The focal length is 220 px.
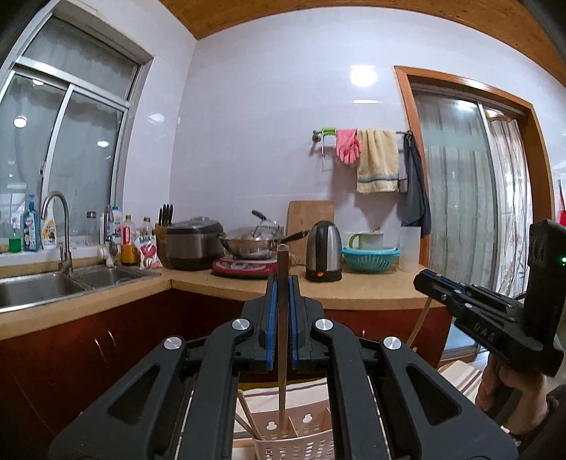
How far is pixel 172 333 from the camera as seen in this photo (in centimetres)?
78.3

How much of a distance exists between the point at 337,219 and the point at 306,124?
0.613 metres

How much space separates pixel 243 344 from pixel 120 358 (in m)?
0.791

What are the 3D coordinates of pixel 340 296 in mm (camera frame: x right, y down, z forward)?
(177, 211, 647)

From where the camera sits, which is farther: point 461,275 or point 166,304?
point 461,275

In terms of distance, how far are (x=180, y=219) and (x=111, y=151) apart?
2.444 ft

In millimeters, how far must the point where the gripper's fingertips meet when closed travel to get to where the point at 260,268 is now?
743

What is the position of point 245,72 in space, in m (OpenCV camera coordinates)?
(-0.293, -1.200, 1.348)

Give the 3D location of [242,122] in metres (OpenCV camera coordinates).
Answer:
(-0.279, -0.720, 1.349)

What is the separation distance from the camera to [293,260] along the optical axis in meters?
1.116

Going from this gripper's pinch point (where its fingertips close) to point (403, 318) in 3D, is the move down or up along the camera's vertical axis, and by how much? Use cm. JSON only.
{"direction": "down", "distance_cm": 25.2}

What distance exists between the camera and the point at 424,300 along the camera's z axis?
1.812 feet

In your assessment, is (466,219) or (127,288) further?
(466,219)

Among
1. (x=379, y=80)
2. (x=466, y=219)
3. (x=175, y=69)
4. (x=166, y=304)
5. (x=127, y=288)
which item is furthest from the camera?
(x=175, y=69)

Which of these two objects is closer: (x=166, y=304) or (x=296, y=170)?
(x=166, y=304)

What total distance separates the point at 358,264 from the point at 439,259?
2.794 ft

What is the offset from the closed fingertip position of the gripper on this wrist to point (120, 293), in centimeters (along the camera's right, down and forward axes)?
(-54.2, 18.1, 42.4)

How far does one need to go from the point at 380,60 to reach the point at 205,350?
5.746 ft

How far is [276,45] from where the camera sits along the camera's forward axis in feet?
4.199

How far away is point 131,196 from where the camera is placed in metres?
1.155

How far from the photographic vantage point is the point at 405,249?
0.910 m

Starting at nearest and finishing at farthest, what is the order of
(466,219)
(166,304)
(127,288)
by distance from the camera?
1. (127,288)
2. (166,304)
3. (466,219)

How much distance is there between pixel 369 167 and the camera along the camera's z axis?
1056 mm

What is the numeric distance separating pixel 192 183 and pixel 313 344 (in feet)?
5.170

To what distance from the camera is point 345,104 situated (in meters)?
1.165

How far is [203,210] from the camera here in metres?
1.425

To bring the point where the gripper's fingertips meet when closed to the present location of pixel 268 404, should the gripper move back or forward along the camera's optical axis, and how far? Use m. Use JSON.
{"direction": "forward", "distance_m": 0.261}
